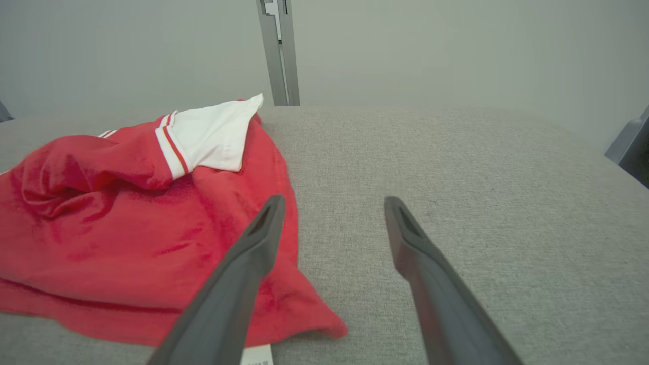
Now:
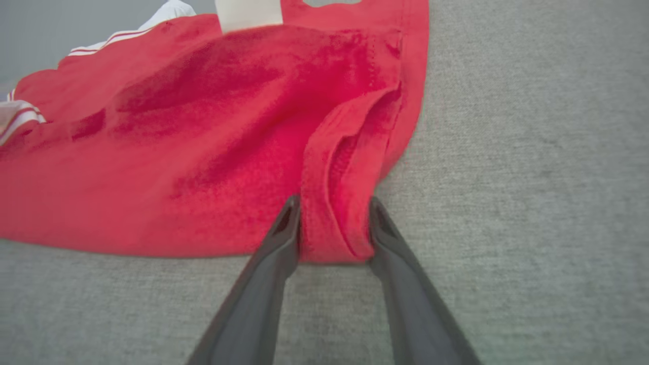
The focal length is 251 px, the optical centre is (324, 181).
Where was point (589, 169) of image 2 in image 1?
[448, 214]
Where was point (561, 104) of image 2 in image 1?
[441, 185]
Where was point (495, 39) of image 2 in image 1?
[415, 151]
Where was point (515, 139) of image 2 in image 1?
[417, 199]
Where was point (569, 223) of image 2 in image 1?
[435, 235]
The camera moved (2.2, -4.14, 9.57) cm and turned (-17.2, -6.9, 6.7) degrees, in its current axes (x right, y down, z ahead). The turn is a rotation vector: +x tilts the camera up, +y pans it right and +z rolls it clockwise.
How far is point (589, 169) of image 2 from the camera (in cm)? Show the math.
Match in image 1: (448, 214)
Lens distortion: too large to triangulate
Depth by eye ~ 9.5 cm
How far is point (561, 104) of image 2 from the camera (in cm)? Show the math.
Match in image 1: (441, 185)
Lens distortion: too large to triangulate
Depth by eye ~ 11.3 cm
